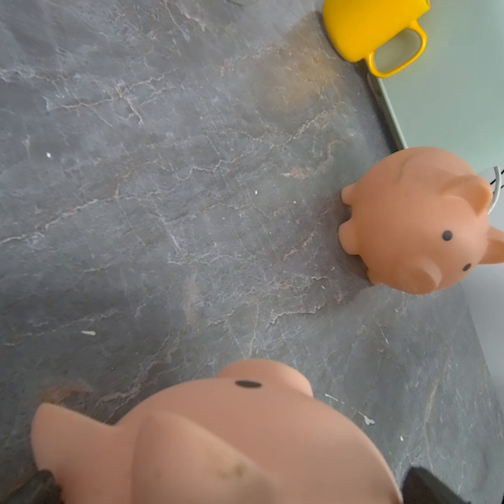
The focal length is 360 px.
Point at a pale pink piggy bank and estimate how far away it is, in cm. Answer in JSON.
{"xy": [421, 232], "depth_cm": 26.7}
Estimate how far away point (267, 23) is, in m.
0.34
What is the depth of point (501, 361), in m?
0.60
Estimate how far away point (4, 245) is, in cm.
13.3
